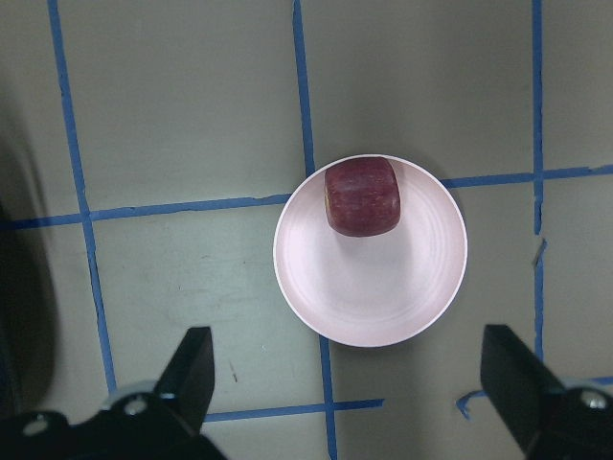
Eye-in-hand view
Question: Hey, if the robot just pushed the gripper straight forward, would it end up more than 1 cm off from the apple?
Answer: yes

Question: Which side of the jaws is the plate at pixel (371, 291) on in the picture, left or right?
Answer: right

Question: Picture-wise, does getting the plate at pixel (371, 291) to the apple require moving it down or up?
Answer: up

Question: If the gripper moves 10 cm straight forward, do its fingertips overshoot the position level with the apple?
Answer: no

